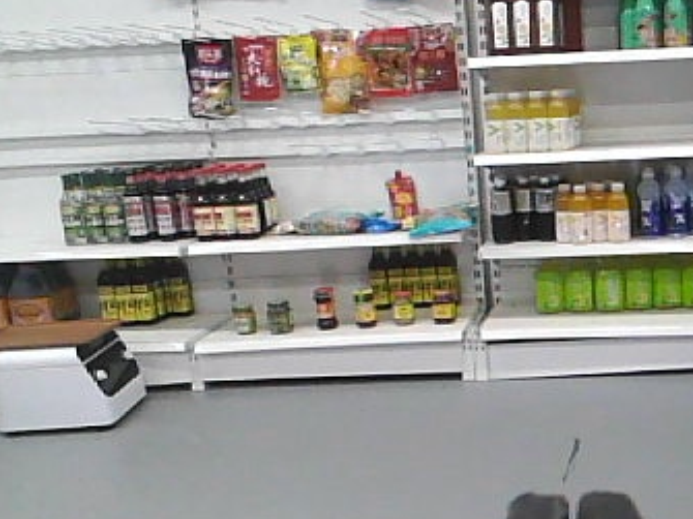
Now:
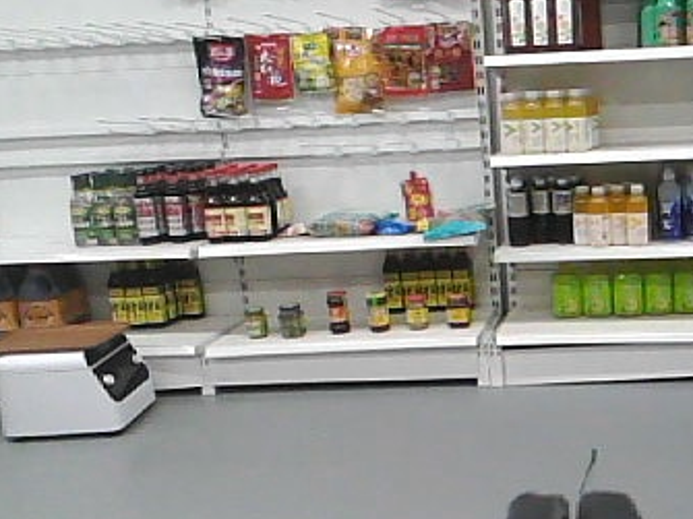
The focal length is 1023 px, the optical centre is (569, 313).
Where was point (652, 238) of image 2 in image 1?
[632, 235]
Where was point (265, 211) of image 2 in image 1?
[253, 210]
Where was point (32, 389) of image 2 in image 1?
[24, 385]
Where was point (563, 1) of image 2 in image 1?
[545, 4]
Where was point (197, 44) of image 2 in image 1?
[185, 46]
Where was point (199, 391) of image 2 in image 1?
[189, 387]
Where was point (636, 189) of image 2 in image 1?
[616, 187]
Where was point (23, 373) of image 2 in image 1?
[16, 369]
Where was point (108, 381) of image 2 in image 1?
[100, 376]
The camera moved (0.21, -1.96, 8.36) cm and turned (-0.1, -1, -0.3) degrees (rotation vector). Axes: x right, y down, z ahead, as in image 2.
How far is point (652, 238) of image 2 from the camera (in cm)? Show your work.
Same point in image 1: (632, 235)
Lens distortion: small
Without the rotation = (632, 235) rotated by (0.1, 1, 0.3) degrees = (650, 233)
Parallax in y = 233 - 238 = -5 px, too small to triangulate
Depth: about 318.4 cm
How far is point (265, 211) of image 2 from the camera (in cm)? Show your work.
Same point in image 1: (253, 210)
Lens distortion: small
Without the rotation = (253, 210) rotated by (0.1, 1, 0.3) degrees = (273, 207)
Parallax in x = 273 - 265 = 8 px, too small to triangulate
Depth: about 322.3 cm
